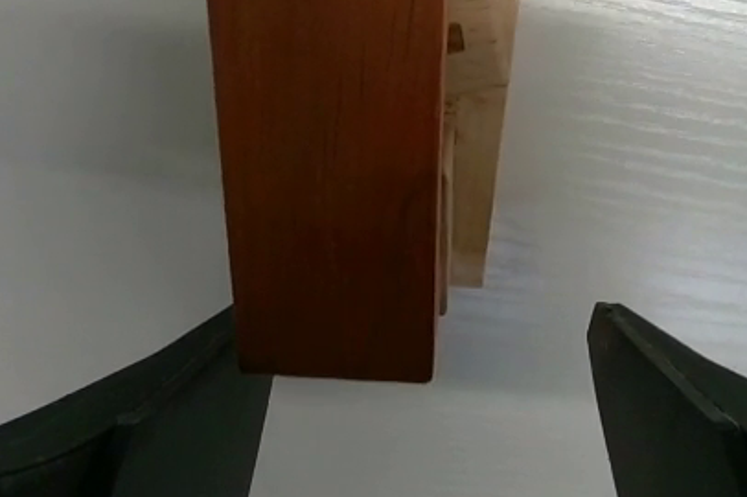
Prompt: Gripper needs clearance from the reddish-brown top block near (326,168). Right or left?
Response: right

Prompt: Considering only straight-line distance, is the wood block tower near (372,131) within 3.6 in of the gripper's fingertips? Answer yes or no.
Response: Yes

